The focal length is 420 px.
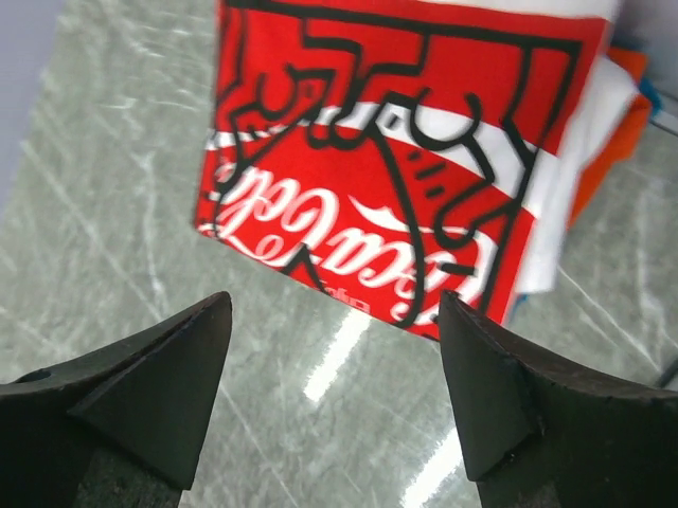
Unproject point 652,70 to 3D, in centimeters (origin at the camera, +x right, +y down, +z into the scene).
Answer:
(20.7, -12.3, 28.0)

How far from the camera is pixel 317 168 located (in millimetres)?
269

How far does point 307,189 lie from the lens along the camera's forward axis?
27.3 centimetres

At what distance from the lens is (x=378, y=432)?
1.305 ft

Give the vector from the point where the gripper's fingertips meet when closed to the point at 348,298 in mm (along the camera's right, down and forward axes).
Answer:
(6, 13, 131)

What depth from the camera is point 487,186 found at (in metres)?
0.24

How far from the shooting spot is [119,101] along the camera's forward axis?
0.46 m

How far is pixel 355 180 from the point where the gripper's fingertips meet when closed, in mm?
127

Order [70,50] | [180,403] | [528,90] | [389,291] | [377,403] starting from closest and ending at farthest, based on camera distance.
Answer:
[180,403], [528,90], [389,291], [377,403], [70,50]

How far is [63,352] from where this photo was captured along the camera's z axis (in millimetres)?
541

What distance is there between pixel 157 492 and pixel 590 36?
263 mm

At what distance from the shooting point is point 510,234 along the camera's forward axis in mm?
238

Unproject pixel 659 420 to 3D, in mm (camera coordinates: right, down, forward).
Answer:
(34, 19, 45)

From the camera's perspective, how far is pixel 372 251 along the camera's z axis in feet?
0.85

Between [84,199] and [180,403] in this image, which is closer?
[180,403]

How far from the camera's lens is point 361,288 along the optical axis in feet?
0.89

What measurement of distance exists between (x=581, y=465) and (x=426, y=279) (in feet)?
0.64

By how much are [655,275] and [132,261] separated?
510mm

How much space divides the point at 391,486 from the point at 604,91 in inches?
14.66

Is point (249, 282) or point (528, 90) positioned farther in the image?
point (249, 282)

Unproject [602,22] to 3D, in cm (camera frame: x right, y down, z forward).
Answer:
(12.9, -11.6, 20.9)

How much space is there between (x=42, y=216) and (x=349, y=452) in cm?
47.5

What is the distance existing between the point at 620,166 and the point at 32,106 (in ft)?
2.10

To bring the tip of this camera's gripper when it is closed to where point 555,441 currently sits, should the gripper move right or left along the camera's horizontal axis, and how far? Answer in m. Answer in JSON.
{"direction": "right", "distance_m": 0.038}

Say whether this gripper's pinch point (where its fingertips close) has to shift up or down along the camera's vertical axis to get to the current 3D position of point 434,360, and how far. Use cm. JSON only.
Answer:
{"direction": "down", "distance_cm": 7.8}

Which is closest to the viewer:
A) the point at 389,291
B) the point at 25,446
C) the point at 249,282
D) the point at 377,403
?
the point at 25,446

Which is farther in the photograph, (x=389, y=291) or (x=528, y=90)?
(x=389, y=291)
